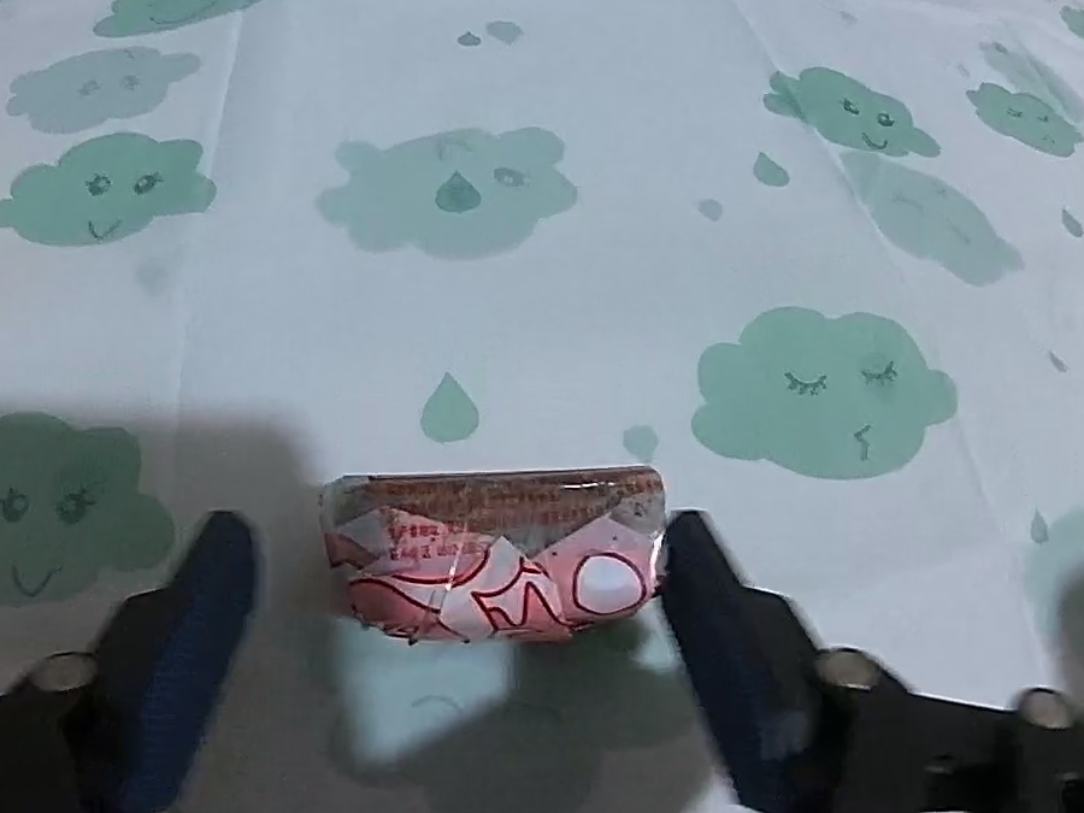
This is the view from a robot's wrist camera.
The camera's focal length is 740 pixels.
Lengthwise, the pink-and-white wrapped snack comes in at around 5 centimeters.
The real-world distance between the pink-and-white wrapped snack seen at [495, 557] and the table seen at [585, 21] is approximately 20 centimeters.
